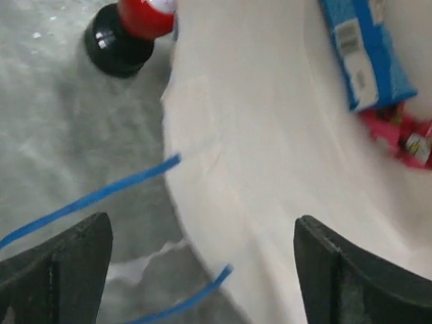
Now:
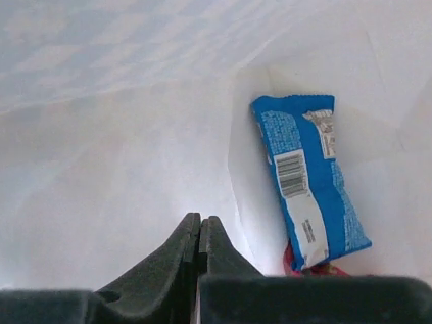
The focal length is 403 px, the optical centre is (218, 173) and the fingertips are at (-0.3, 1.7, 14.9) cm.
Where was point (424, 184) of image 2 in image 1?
out of view
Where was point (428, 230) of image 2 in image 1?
out of view
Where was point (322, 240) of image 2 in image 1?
[372, 87]
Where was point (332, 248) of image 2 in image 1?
[381, 93]
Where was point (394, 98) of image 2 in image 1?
out of view
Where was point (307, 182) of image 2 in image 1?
[362, 42]
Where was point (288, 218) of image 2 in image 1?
[347, 71]
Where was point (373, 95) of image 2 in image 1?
out of view
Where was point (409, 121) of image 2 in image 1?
out of view
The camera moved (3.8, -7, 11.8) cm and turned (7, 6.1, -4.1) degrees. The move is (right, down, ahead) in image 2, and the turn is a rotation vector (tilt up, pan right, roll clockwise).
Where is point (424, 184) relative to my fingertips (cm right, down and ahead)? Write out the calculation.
In image 1: out of view, so can't triangulate
Depth by eye ≈ 26.7 cm
Right of the camera ≈ 13.8 cm
Down from the camera ≈ 0.7 cm
Offset = (right, down, depth) - fingertips = (13.8, 0.7, 26.7) - (-0.3, 1.7, 14.9) = (14.1, -1.0, 11.8) cm
Is that point where the fingertips would close? no
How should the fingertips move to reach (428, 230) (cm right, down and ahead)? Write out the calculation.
In image 1: out of view, so can't triangulate
Depth by eye ≈ 27.3 cm
Right of the camera ≈ 14.4 cm
Down from the camera ≈ 3.9 cm
Offset = (right, down, depth) - fingertips = (14.4, 3.9, 27.3) - (-0.3, 1.7, 14.9) = (14.7, 2.2, 12.4) cm
Is that point where the fingertips would close? no
